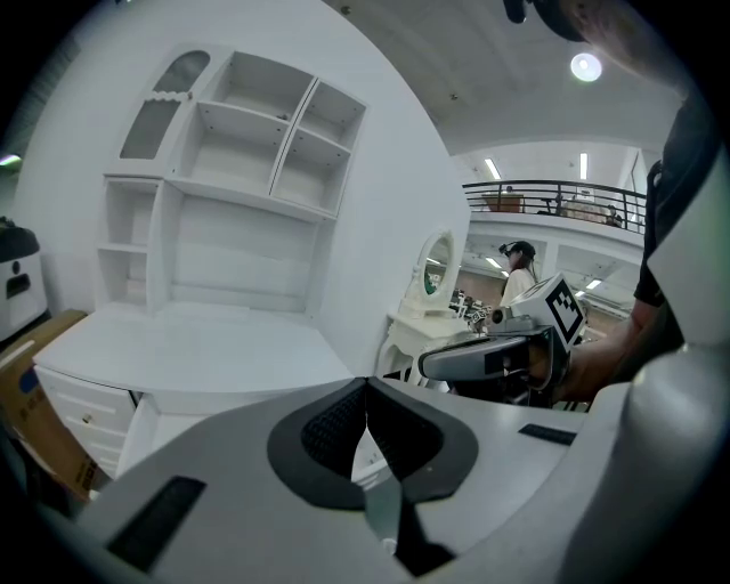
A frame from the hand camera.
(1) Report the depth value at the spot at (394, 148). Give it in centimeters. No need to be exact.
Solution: 102 centimeters
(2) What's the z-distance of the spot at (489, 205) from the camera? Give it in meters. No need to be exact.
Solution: 3.52 meters
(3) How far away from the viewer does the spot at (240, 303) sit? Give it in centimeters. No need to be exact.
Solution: 77 centimeters
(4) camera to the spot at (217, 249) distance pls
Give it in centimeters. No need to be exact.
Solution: 65 centimeters
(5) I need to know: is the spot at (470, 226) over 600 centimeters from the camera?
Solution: no
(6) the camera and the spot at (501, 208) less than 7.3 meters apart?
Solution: yes
